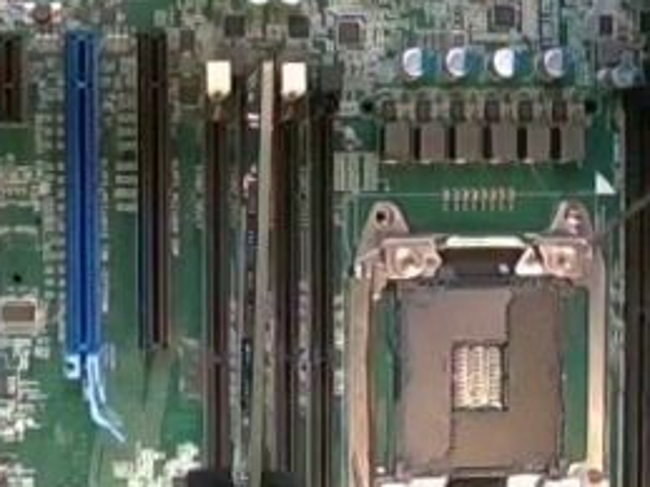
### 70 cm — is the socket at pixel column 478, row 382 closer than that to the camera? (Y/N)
Y

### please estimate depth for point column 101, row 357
28.0 cm

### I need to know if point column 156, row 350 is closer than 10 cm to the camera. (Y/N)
N

